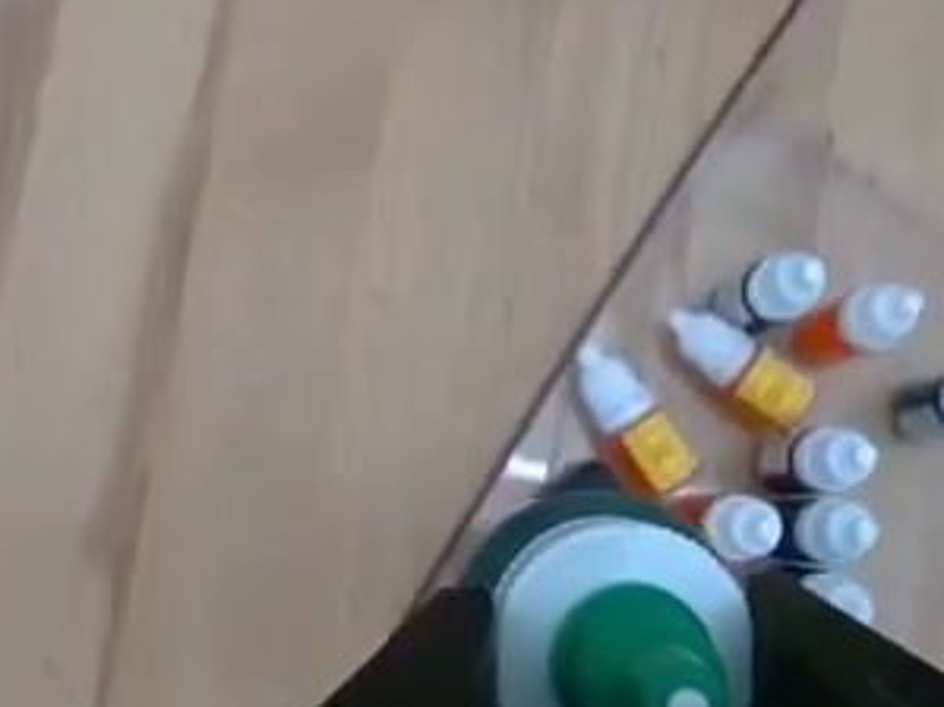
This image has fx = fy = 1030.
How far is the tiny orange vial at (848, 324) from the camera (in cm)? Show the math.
True size: about 3.9 cm
Opposite edges: (791, 338), (923, 307)
Size in the image = sqrt((923 - 791)^2 + (338 - 307)^2) = 136 px
Distance from the camera = focal length * true size / size in the image = 1030 * 3.9 / 136 = 29.5 cm
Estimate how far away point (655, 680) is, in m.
0.089
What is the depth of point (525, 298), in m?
0.306
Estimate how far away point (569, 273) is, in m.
0.309
